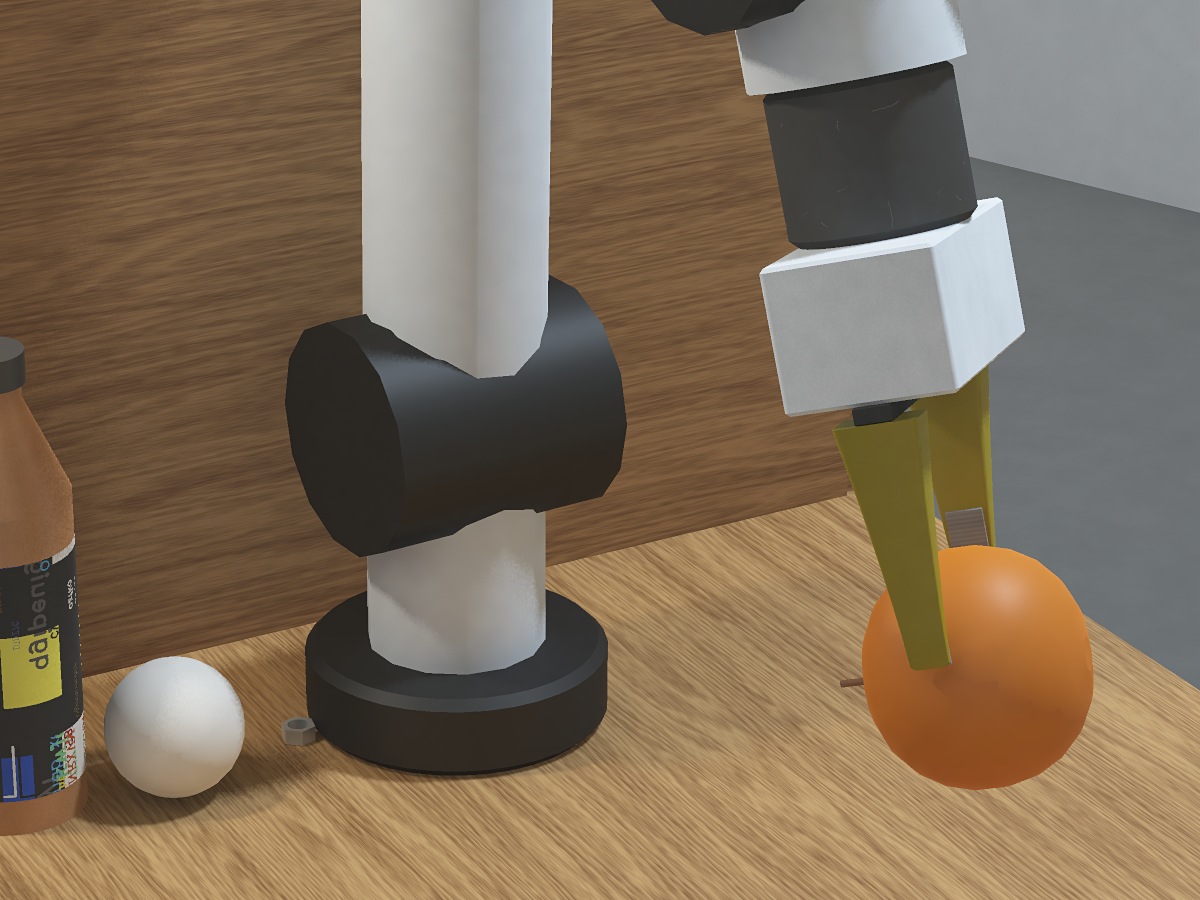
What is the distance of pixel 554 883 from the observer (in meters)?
1.460

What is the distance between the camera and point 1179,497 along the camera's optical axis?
11.874ft

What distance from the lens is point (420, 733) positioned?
5.025 ft

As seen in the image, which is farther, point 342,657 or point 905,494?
point 342,657

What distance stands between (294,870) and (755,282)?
16.10 inches

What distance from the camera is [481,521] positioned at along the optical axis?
1.525 m

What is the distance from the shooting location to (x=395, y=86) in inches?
57.31

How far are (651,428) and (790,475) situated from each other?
88mm

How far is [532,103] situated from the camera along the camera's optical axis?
1.468 meters

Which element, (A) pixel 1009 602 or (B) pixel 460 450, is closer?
(A) pixel 1009 602

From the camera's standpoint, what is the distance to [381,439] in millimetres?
1490

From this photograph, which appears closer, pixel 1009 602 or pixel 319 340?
pixel 1009 602

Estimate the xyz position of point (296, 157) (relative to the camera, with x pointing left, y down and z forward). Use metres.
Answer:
(0.128, -0.124, 1.589)

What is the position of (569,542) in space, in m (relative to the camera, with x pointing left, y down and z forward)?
(0.014, 0.043, 1.733)

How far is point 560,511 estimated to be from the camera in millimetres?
1725

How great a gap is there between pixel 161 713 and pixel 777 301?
0.392 m

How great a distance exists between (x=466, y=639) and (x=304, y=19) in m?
0.267
